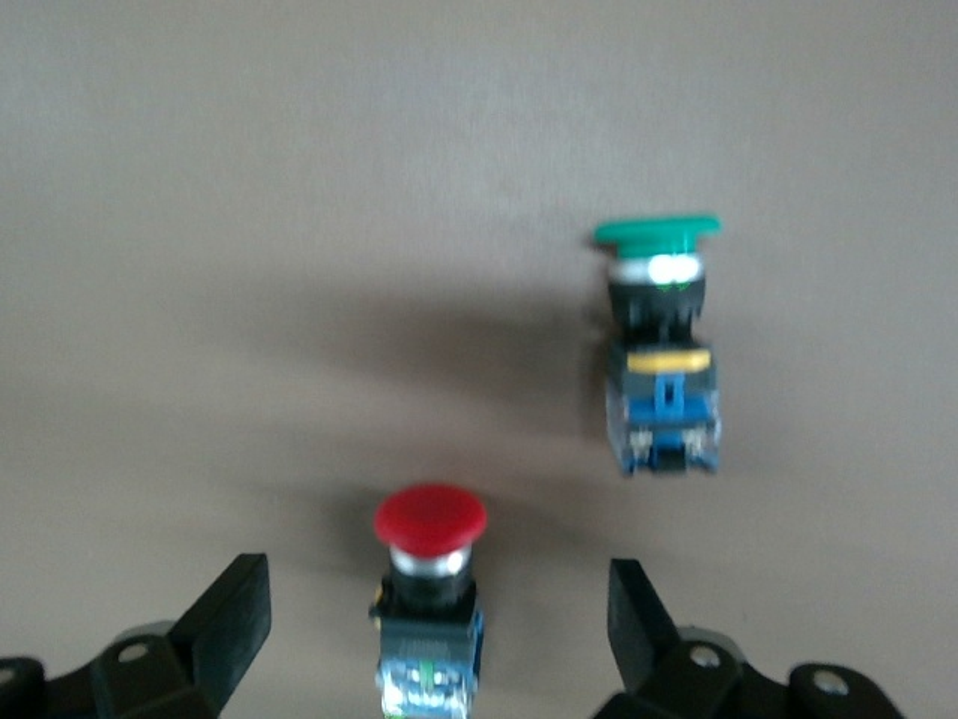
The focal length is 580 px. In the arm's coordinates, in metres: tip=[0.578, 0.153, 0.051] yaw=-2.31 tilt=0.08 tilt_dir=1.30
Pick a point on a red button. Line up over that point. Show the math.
Red button: pixel (431, 517)
Spot straight below the gripper: (455, 528)
Error right in the picture ≈ -0.008 m
Error up in the picture ≈ 0.002 m
Picture right, in the arm's axes = (cos(yaw), sin(yaw)) = (cos(-2.31), sin(-2.31)) = (-0.674, -0.739)
Picture up, in the arm's axes = (-sin(yaw), cos(yaw)) = (0.739, -0.674)
Move = error right × picture right + error up × picture up = -0.008 × (-0.674, -0.739) + 0.002 × (0.739, -0.674) = (0.007, 0.005) m
Target = tip + move = (0.578, 0.153) + (0.007, 0.005) = (0.585, 0.158) m
Distance to move = √(0.007² + 0.005²) = 0.009 m
Already lined up (within 0.02 m)? 0.009 < 0.02, so yes
